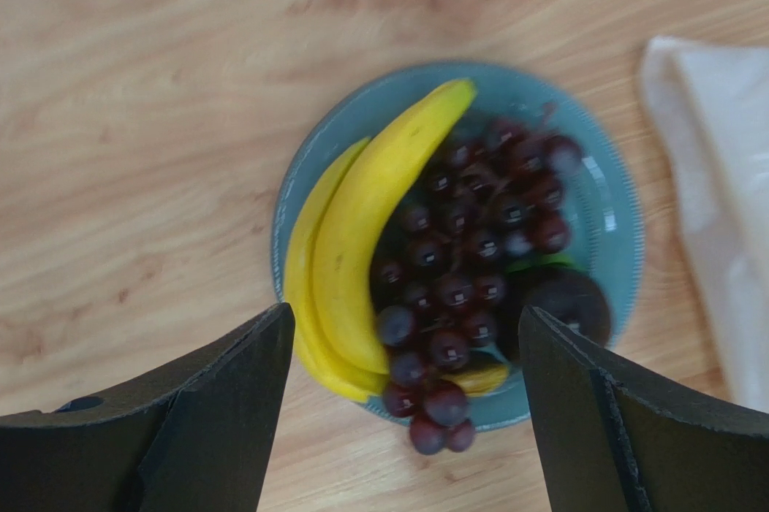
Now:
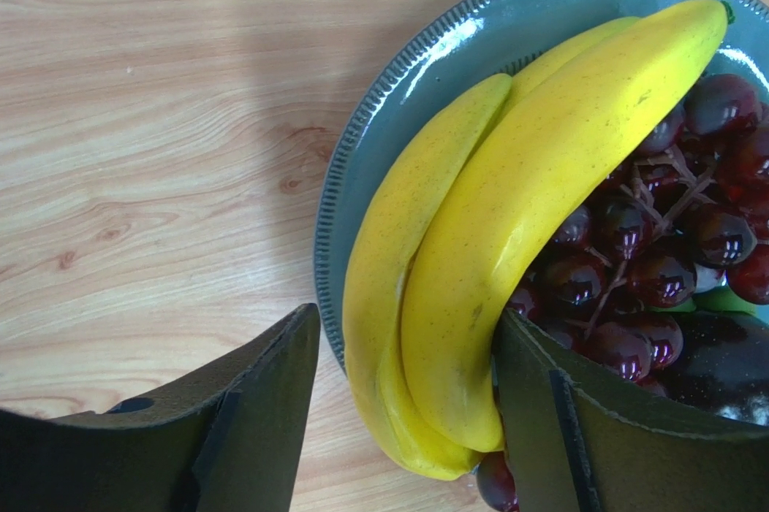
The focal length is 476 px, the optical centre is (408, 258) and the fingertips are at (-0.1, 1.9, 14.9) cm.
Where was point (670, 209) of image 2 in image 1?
[487, 201]
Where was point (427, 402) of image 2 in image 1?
[331, 334]
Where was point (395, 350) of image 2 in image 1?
[308, 300]
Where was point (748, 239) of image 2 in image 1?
[523, 209]
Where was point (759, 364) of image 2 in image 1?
[566, 293]
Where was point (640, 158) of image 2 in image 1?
[456, 172]
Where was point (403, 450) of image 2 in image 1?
[318, 369]
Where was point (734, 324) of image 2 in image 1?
[551, 272]
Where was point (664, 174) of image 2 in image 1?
[480, 181]
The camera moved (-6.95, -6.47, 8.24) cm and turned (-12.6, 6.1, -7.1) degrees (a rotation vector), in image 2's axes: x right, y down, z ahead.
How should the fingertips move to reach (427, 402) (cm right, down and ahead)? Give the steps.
In image 1: (331, 334)
Lens distortion: small
Without the rotation = (331, 334) rotated by (12.6, -6.1, 7.1) degrees = (276, 216)
Shift in y = 216 − 402 = -186 px
Pixels from centre = 216 − 258 = -42 px
Depth = (focal length × move down − pixels from centre × move ahead) / shift = (476 × (-6.47) − (-42) × 8.24) / (-186) = (-3079.72 − (-346.08)) / (-186) = -2733.64 / (-186) = 14.7 cm
Right of the camera = (x − centre x) × depth / focal length = (427 − 408) × 14.7 / 476 = 0.6 cm
Down from the camera = (y − centre y) × depth / focal length = (402 − 258) × 14.7 / 476 = 4.4 cm
From the fingertips = (right, down, depth) − fingertips = (0.6, 4.4, 14.7) − (-0.1, 1.9, 14.9) = (0.7, 2.5, -0.2) cm
Between the fingers? maybe
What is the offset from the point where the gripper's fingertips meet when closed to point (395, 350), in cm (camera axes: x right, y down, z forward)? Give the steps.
In image 1: (308, 300)
Lens distortion: small
Without the rotation = (308, 300) rotated by (12.6, -6.1, 7.1) degrees = (255, 178)
Shift in y = 178 − 350 = -172 px
Pixels from centre = 178 − 258 = -80 px
Depth = (focal length × move down − pixels from centre × move ahead) / shift = (476 × (-6.47) − (-80) × 8.24) / (-172) = (-3079.72 − (-659.2)) / (-172) = -2420.52 / (-172) = 14.1 cm
Right of the camera = (x − centre x) × depth / focal length = (395 − 408) × 14.1 / 476 = -0.4 cm
Down from the camera = (y − centre y) × depth / focal length = (350 − 258) × 14.1 / 476 = 2.7 cm
From the fingertips = (right, down, depth) − fingertips = (-0.4, 2.7, 14.1) − (-0.1, 1.9, 14.9) = (-0.3, 0.8, -0.8) cm
Between the fingers? yes
